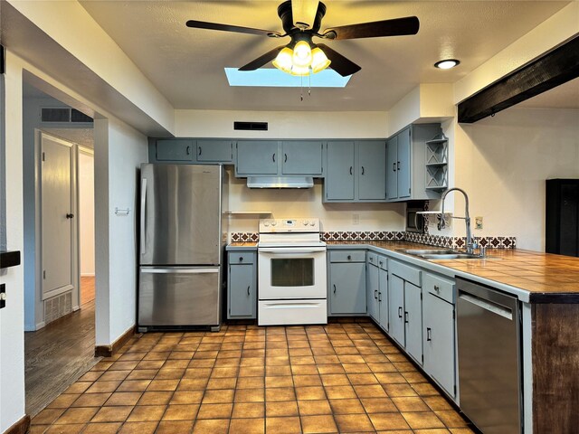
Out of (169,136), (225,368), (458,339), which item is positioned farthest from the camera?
(169,136)

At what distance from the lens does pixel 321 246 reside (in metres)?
3.69

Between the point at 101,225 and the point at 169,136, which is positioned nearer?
the point at 101,225

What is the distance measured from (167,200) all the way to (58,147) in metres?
1.63

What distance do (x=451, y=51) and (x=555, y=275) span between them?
1669 mm

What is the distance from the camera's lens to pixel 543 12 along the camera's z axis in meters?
2.00

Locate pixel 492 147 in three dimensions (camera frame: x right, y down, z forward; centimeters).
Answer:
(187, -64, 319)

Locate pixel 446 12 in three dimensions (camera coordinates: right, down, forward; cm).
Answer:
(91, -119, 202)

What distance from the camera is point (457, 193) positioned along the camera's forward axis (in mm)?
3143

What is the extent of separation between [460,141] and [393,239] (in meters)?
1.53

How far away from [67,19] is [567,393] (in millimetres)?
2952

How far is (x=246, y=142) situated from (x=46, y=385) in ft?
9.34

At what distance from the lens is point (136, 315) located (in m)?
3.49

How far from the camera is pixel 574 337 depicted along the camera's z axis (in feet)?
4.87

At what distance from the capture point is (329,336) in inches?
134

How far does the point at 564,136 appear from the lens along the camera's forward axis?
128 inches

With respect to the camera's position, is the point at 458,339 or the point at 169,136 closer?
the point at 458,339

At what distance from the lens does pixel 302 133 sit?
4.00m

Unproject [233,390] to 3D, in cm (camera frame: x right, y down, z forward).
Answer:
(-38, 118, 236)

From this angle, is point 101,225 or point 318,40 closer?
point 318,40

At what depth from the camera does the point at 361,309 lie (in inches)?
149

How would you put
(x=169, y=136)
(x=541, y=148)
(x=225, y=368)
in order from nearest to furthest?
(x=225, y=368) < (x=541, y=148) < (x=169, y=136)

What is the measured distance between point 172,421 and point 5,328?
1.01 meters
